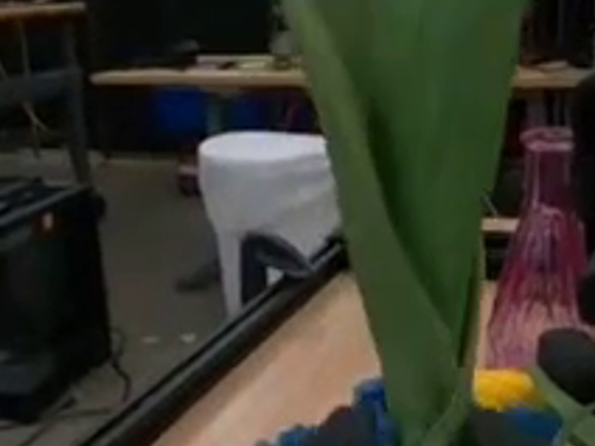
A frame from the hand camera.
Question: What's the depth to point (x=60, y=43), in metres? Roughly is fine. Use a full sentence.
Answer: The estimated depth of point (x=60, y=43) from the camera is 4.0m.

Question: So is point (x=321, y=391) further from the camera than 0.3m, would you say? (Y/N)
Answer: Y

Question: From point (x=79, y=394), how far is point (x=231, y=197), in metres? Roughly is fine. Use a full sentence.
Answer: Measured point to point, point (x=79, y=394) and point (x=231, y=197) are 0.7m apart.

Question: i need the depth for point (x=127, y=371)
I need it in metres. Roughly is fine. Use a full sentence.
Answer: Point (x=127, y=371) is at a depth of 2.5m.

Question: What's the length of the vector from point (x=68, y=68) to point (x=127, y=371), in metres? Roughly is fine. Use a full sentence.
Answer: The vector from point (x=68, y=68) to point (x=127, y=371) has a length of 1.7m.

